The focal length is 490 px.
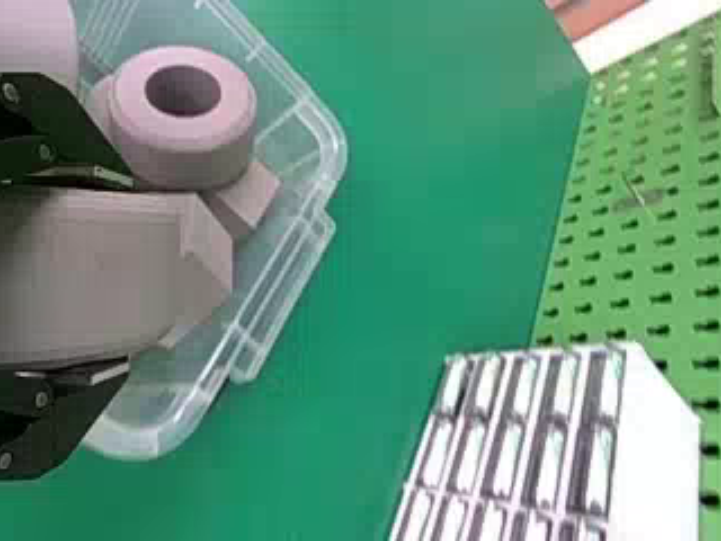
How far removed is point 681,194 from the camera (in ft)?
2.388

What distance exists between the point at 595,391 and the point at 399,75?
0.475 meters

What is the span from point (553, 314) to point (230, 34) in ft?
2.032

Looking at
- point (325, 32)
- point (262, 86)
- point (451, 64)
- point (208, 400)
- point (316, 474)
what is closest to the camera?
point (208, 400)

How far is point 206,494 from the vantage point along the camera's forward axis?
39.1 cm

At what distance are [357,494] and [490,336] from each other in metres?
0.298

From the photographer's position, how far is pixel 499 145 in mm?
809

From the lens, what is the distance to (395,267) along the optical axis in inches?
23.42

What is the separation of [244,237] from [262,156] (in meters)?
0.084

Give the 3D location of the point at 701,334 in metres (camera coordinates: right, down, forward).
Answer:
(0.392, 0.074, 0.579)

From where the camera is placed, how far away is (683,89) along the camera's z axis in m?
0.875

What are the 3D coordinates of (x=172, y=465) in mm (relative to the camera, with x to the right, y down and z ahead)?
(-151, 156, 378)

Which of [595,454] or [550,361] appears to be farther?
[550,361]

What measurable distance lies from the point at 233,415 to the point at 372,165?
0.345 meters

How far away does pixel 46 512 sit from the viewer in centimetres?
31.6

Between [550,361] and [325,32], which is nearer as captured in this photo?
[550,361]

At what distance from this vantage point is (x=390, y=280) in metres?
0.584

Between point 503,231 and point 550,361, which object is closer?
point 550,361

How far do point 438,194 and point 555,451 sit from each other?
0.364 metres

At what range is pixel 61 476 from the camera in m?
0.326

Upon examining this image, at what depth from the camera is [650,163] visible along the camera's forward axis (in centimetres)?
81.3

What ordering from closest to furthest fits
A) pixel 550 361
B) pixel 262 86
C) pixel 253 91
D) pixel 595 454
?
1. pixel 253 91
2. pixel 262 86
3. pixel 595 454
4. pixel 550 361

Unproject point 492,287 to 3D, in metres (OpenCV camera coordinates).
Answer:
(0.188, 0.025, 0.712)
